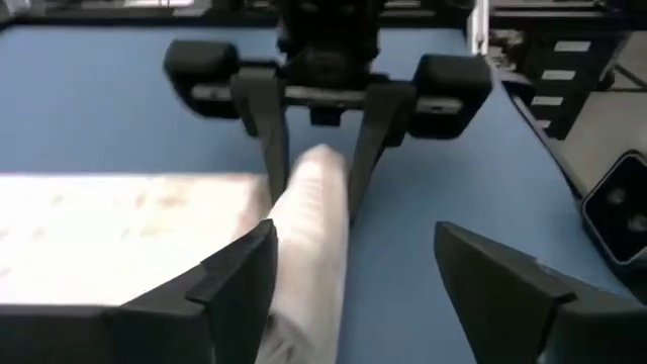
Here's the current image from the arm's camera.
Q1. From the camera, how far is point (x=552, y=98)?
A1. I'd estimate 55.8 centimeters.

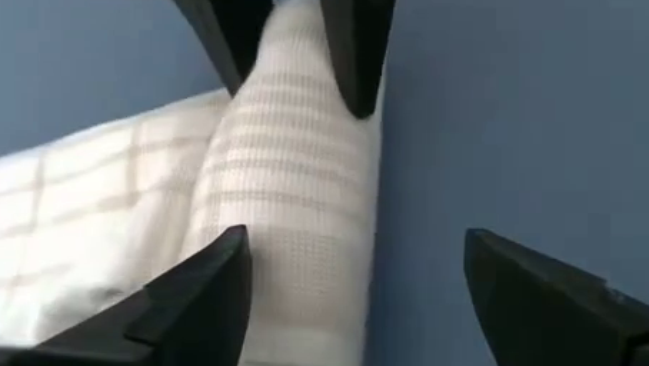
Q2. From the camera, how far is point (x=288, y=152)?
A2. I'd estimate 13.4 centimeters.

